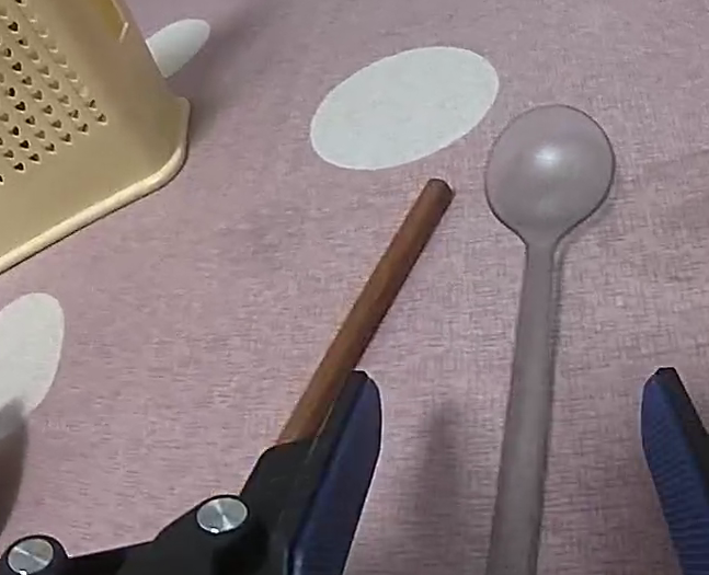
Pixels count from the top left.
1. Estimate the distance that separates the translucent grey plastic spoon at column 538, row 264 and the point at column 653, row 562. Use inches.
Around 3.2 inches.
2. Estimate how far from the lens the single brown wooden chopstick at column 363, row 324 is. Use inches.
It's about 6.9 inches away.
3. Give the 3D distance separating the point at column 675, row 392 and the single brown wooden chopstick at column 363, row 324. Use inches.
3.6 inches or so.
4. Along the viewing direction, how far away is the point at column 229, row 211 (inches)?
Roughly 9.3 inches.
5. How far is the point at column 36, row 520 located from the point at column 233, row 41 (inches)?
9.7 inches or so.
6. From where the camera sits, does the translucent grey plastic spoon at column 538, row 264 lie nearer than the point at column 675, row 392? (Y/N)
N
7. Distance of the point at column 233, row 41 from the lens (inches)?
About 13.0 inches.
